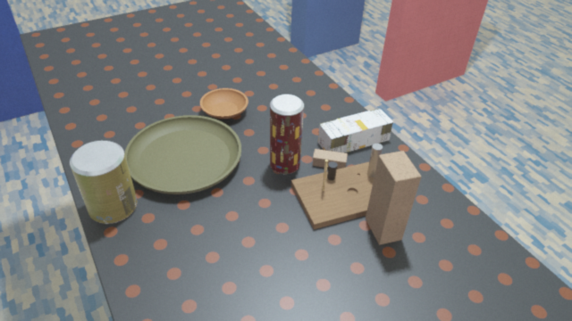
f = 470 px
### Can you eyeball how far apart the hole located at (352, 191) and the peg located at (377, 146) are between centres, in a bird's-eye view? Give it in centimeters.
6

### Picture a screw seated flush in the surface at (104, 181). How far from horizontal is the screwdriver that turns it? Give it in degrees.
0

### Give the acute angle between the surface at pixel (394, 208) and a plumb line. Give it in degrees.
0

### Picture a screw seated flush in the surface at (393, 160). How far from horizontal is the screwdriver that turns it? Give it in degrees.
90

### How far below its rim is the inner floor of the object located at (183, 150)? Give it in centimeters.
2

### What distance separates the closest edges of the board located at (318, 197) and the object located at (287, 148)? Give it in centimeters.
2

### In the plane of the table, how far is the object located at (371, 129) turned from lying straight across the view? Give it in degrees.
24

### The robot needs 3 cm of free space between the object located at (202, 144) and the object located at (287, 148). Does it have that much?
Yes.

